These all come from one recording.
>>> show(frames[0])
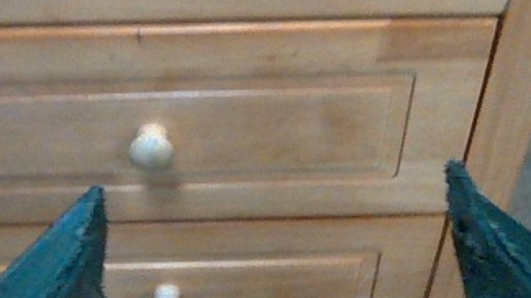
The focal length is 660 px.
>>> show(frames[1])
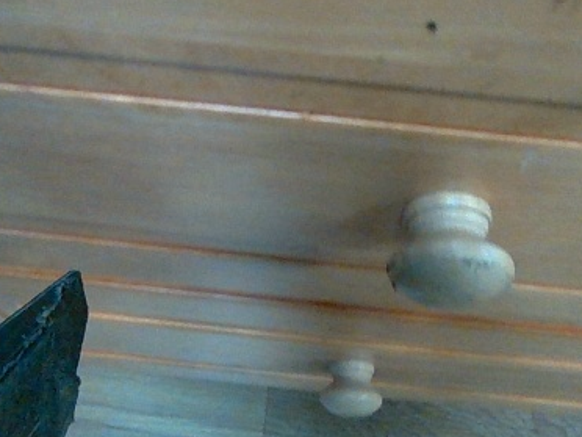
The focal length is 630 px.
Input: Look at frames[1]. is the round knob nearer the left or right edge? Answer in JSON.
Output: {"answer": "right"}
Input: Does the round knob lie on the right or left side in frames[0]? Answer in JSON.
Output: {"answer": "left"}
